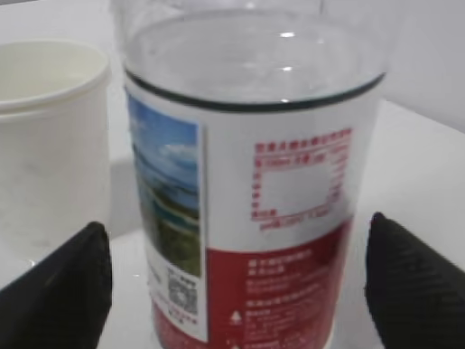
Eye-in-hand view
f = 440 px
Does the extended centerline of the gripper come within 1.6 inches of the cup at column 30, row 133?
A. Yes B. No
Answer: B
